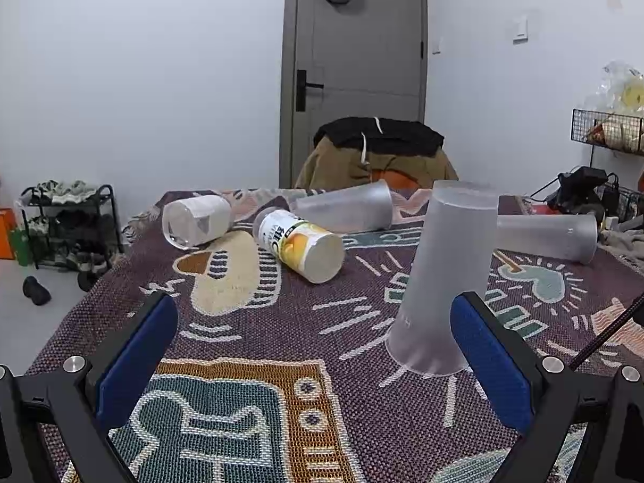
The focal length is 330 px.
Sweeping the frosted cup at <452, 261> away from the small bottle at <313, 251> means moving it which way in the image, left or right? Answer: Right
Measuring horizontal pixel position from the image's left edge, is the frosted cup at <452, 261> nearer to that edge than the small bottle at <313, 251>? Answer: No
